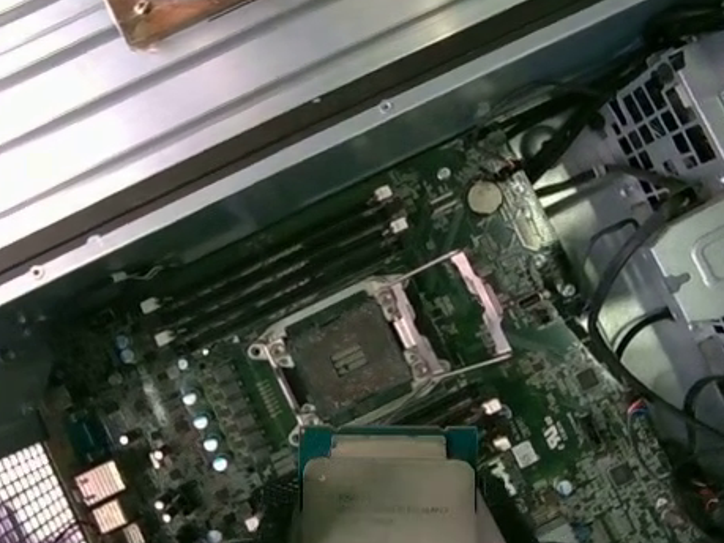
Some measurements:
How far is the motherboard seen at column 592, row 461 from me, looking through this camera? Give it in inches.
about 14.5 inches
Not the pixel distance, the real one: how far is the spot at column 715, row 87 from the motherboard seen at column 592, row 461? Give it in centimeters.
about 21.4 centimeters
